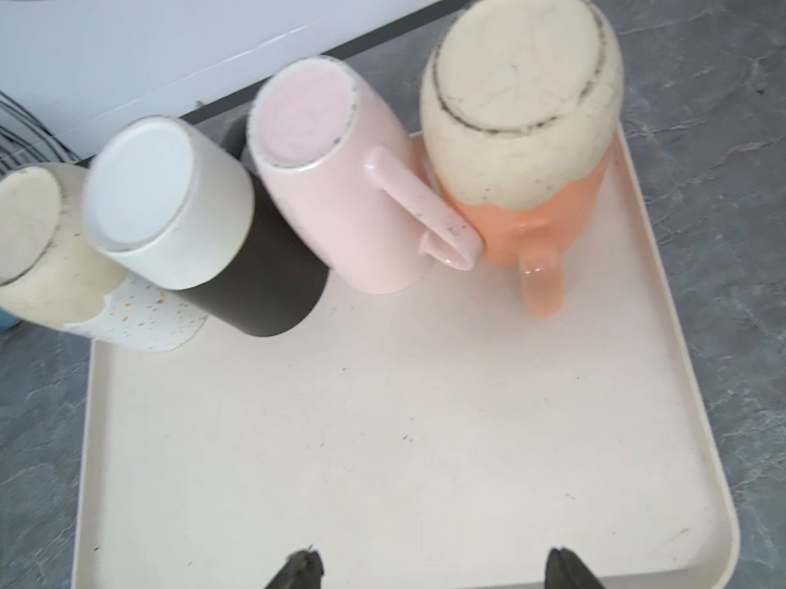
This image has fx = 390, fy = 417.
- the pink mug near [333, 199] est. width: 7 cm
- the pink mug near [333, 199] z-depth: 17 cm
- the orange mug near [528, 179] depth (from camera): 16 cm
